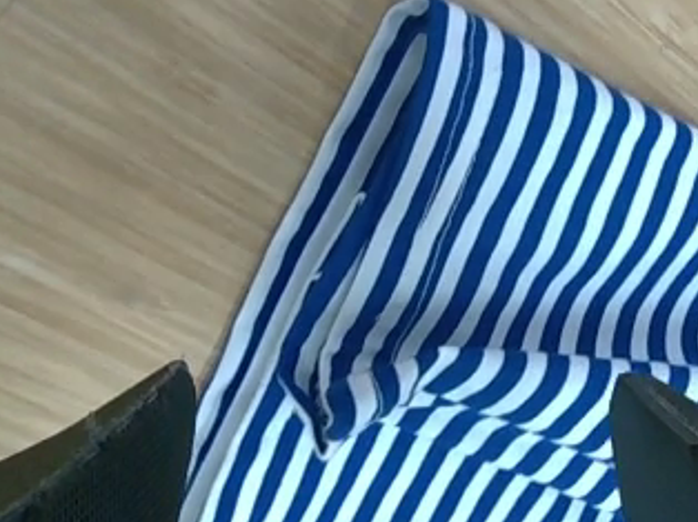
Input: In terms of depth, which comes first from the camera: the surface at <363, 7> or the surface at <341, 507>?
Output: the surface at <363, 7>
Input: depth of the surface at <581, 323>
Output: 8.3 in
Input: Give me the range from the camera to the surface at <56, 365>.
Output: 7.5 in
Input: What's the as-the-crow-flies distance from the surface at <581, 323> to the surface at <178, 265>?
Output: 3.8 in
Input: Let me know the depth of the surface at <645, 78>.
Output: 8.0 in
